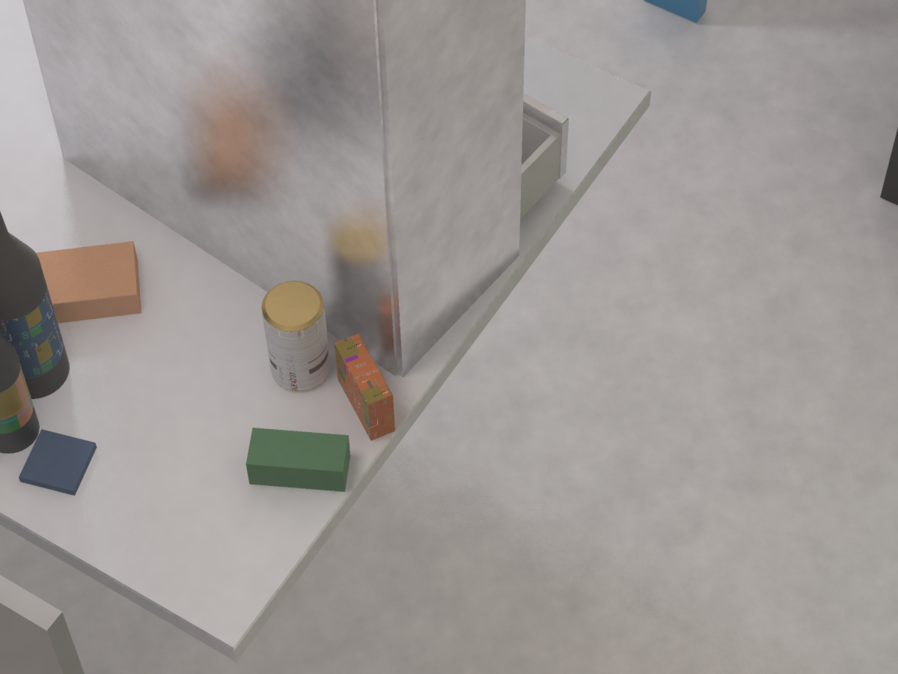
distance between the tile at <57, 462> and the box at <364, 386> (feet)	1.1
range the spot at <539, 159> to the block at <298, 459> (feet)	1.5
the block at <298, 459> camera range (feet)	7.1
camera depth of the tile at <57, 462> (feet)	7.3
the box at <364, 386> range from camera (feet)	7.2
